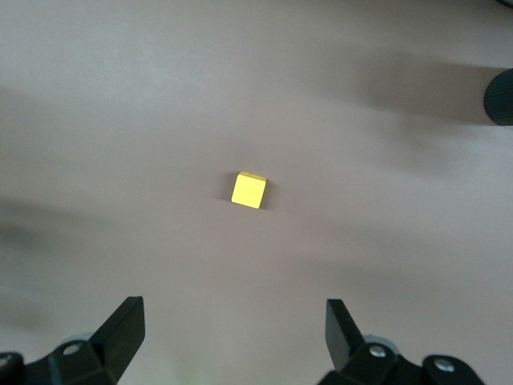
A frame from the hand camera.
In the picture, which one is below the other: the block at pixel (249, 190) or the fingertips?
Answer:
the fingertips
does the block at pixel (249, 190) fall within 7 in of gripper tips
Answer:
no
